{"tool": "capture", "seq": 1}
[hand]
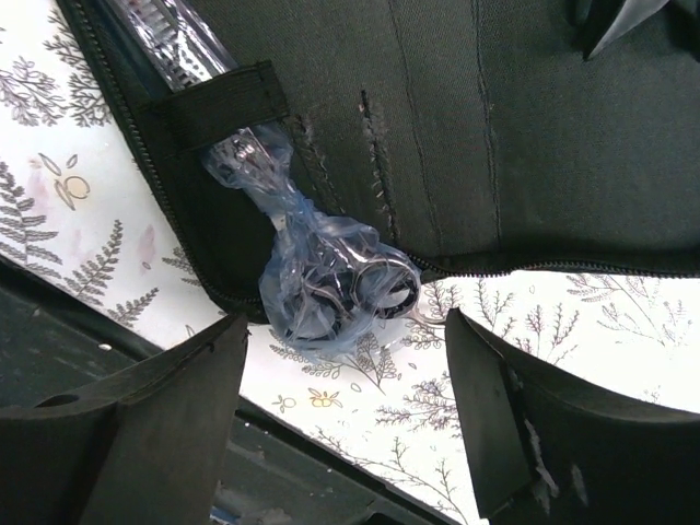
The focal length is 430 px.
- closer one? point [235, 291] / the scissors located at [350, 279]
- The scissors located at [350, 279]
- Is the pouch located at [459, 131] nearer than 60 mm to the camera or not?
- No
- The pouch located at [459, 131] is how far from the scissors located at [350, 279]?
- 62 mm
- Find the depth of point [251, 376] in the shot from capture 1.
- 183 mm
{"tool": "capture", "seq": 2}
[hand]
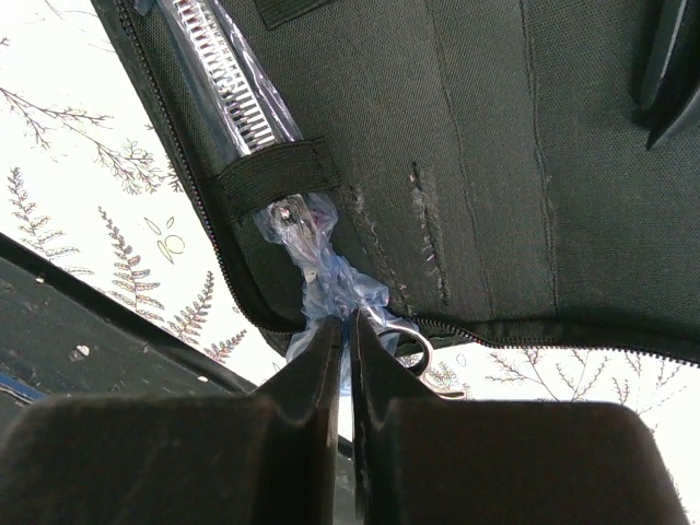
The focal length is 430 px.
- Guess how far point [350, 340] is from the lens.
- 119 mm
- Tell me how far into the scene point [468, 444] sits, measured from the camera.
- 32 mm
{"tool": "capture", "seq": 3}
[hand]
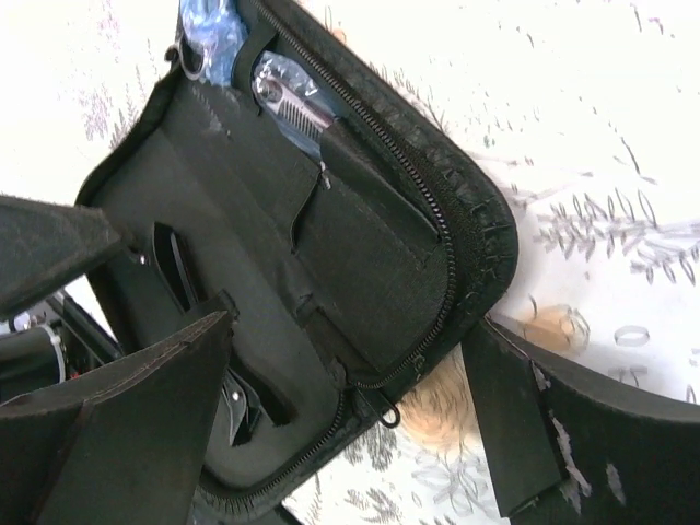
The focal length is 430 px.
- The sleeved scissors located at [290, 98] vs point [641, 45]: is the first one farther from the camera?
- Yes
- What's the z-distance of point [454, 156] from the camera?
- 125 mm
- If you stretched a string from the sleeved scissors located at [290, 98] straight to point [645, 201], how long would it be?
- 122 mm
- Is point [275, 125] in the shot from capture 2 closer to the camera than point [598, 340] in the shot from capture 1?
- Yes
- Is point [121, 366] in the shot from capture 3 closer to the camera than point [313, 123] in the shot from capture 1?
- Yes
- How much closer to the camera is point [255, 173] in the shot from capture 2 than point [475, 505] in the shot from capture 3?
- 29 mm
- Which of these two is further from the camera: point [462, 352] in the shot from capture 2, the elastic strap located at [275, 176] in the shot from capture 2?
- Point [462, 352] in the shot from capture 2
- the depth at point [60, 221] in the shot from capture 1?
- 143 mm
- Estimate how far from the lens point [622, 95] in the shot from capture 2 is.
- 113 mm
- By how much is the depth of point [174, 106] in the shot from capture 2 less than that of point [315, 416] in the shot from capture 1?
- 74 mm
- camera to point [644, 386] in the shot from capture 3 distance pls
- 122 mm
